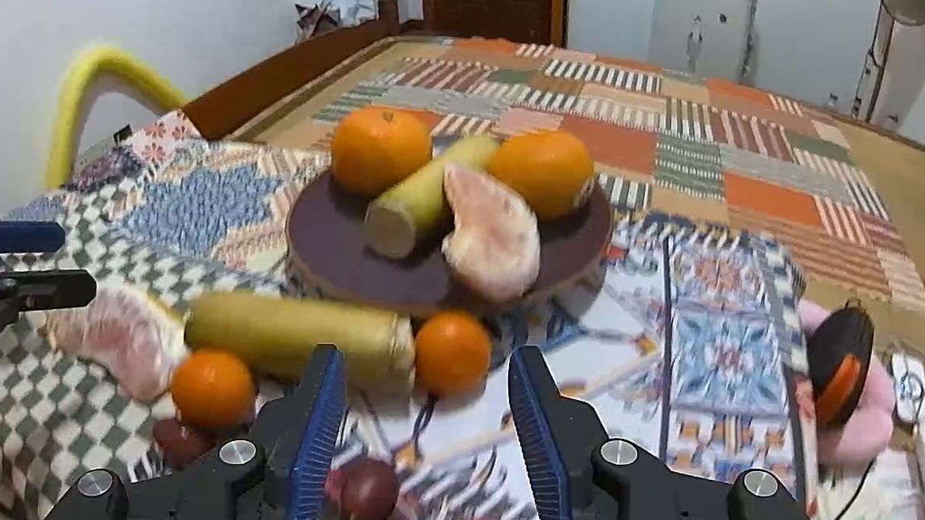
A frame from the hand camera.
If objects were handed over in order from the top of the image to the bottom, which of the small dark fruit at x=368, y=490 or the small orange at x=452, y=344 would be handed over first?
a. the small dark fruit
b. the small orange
b
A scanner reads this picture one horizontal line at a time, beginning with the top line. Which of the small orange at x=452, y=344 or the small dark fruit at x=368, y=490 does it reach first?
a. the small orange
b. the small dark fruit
a
